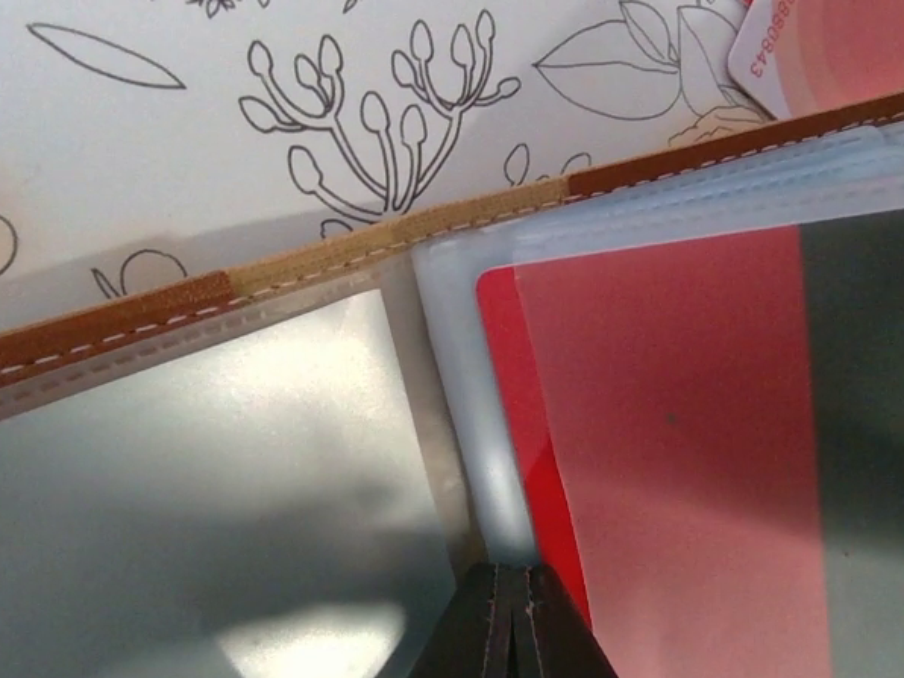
Were this image turned on its side counterclockwise, would the card at <831, 53> be shown above or below the wallet at <652, 378>? above
Scanning the photo from right to left, which object comes up first: the wallet at <652, 378> or the card at <831, 53>? the card
